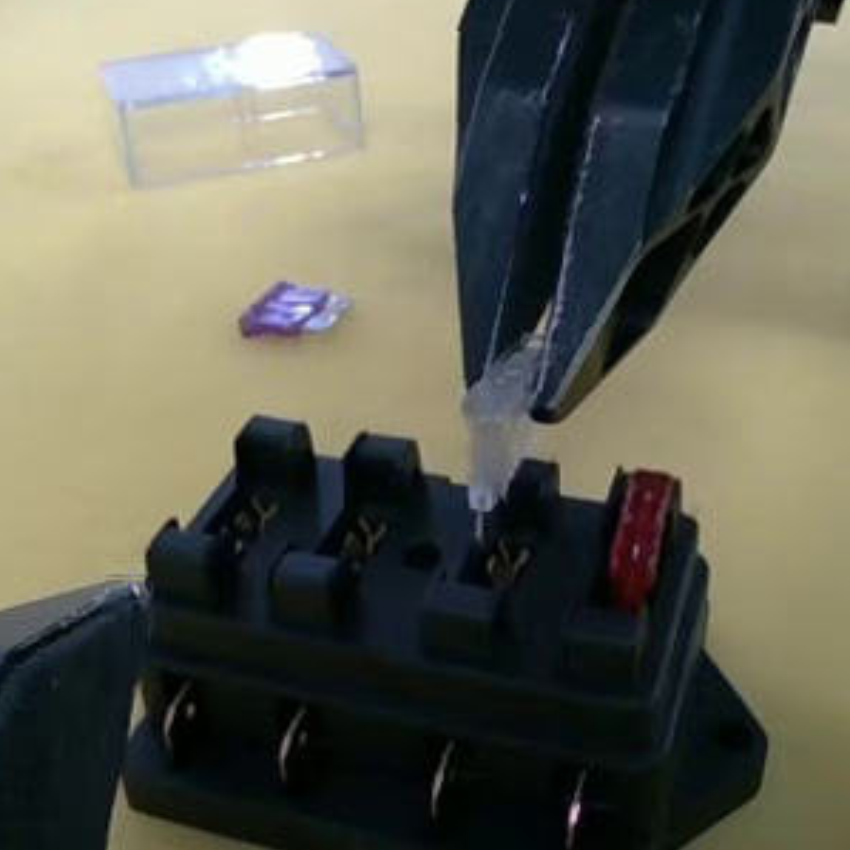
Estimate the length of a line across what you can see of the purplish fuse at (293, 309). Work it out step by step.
True span ≈ 2.2 cm
Opposite edges: (245, 309), (348, 309)
Span in the image = 348 − 245 = 103 px
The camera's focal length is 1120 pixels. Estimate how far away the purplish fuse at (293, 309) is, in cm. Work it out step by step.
Distance = focal length × true span / span in the image = 1120 × 2.2 / 103 = 23.9 cm
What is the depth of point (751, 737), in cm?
13.7
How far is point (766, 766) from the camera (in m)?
0.14
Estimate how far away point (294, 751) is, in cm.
13.1
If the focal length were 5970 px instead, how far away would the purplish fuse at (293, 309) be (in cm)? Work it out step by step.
Distance = focal length × true span / span in the image = 5970 × 2.2 / 103 = 127.5 cm
